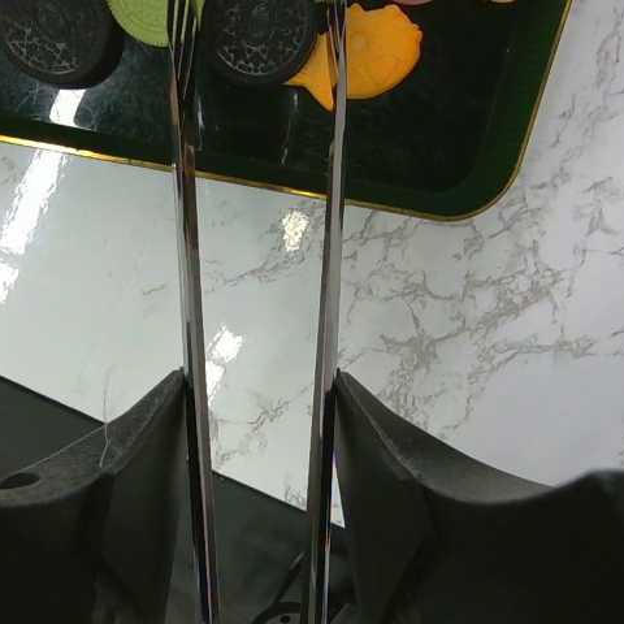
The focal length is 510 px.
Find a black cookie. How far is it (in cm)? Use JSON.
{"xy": [261, 35], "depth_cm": 19.9}
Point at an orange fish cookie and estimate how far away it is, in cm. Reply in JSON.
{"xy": [375, 59], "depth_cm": 20.7}
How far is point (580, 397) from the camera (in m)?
0.288
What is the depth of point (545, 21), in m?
0.210
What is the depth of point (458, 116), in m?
0.233
